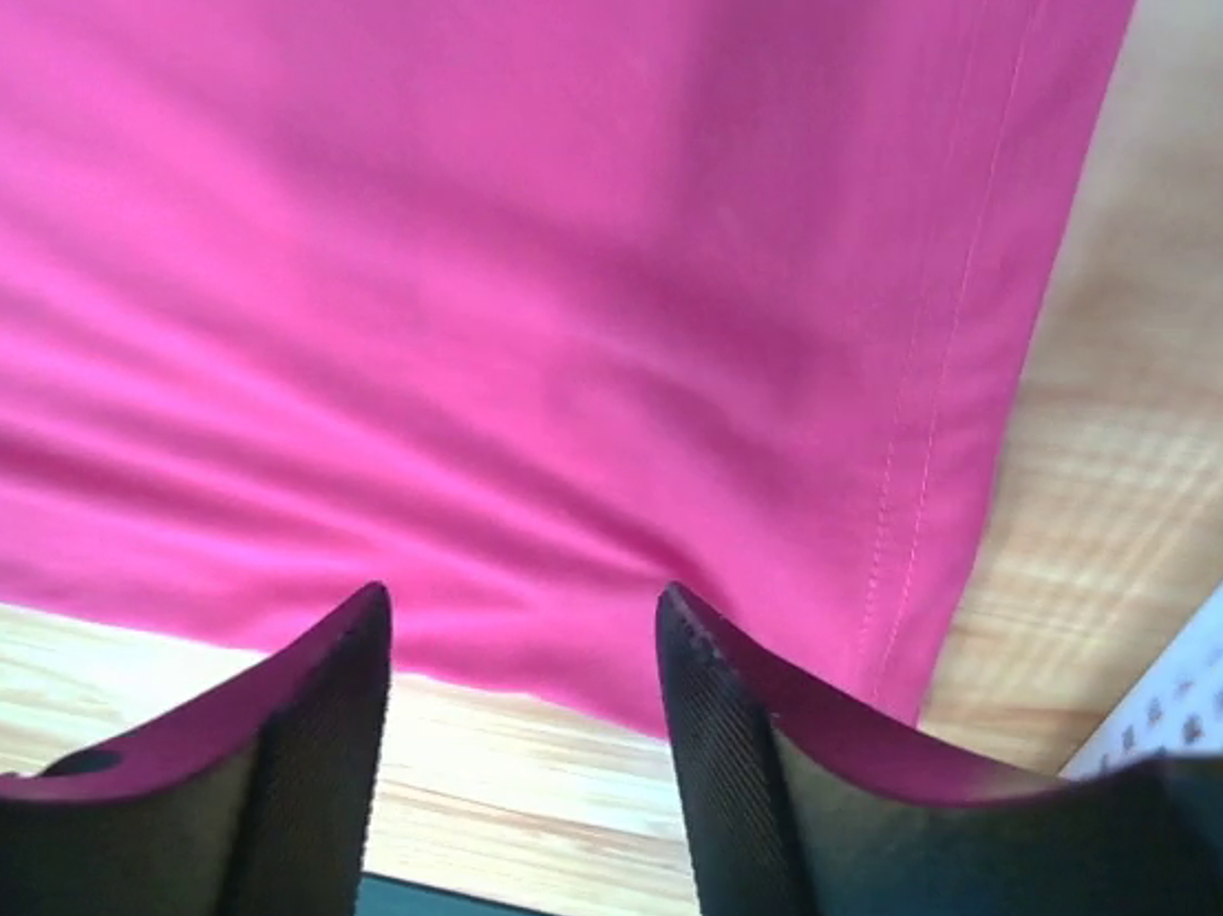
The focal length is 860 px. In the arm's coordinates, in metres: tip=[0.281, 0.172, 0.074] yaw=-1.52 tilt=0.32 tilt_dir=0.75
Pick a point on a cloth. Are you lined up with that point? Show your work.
Cloth: pixel (519, 292)
Where the gripper would land: (578, 435)
Offset right in the picture ≈ -0.012 m
Offset up in the picture ≈ 0.034 m
Picture right, in the arm's axes = (cos(yaw), sin(yaw)) = (cos(-1.52), sin(-1.52)) = (0.051, -0.999)
Picture up, in the arm's axes = (-sin(yaw), cos(yaw)) = (0.999, 0.051)
Move = offset right × picture right + offset up × picture up = -0.012 × (0.051, -0.999) + 0.034 × (0.999, 0.051) = (0.033, 0.014) m
New position = tip + move = (0.281, 0.172) + (0.033, 0.014) = (0.314, 0.186) m
Length of the move = √(0.033² + 0.014²) = 0.036 m
Lined up (within 0.02 m)? 0.036 ≥ 0.02, so no
